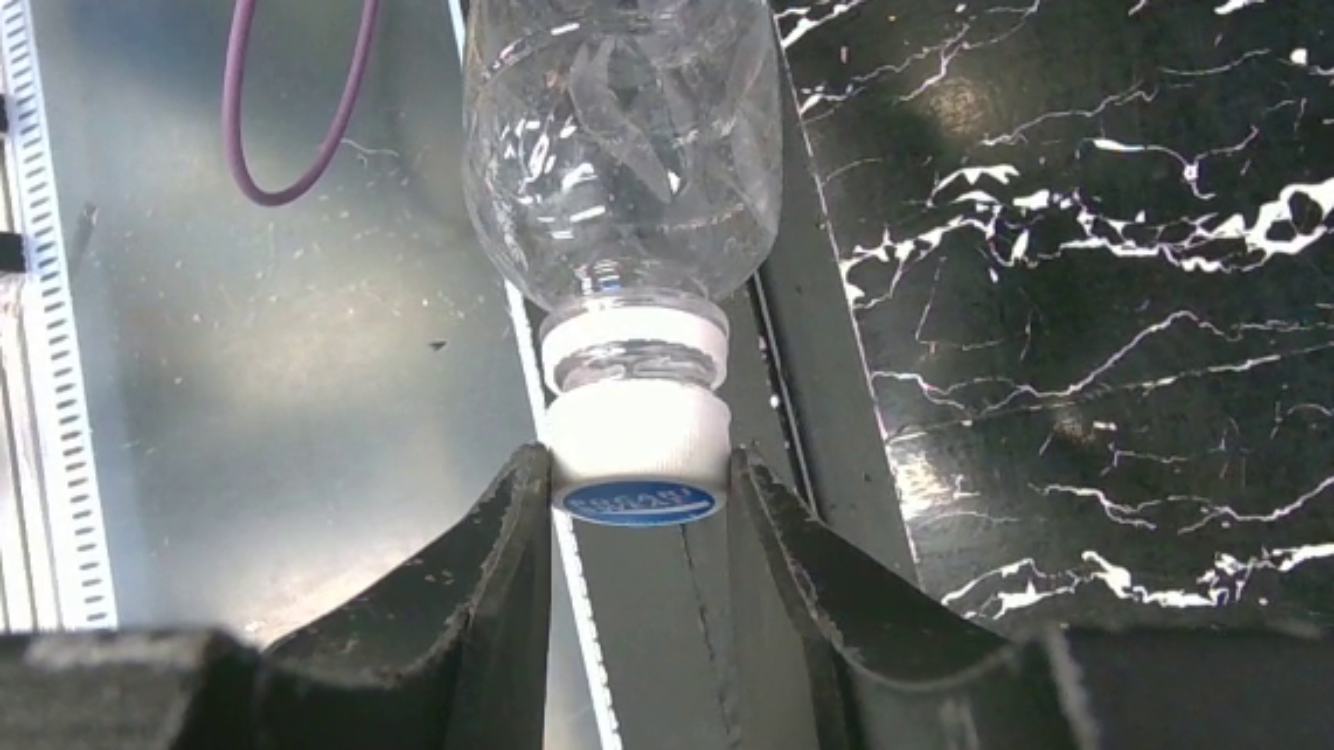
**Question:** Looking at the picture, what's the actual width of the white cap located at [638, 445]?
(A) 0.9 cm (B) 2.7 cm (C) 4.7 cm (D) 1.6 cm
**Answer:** (B)

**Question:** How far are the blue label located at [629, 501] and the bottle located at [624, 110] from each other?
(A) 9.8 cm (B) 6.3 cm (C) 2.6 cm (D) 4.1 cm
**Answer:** (B)

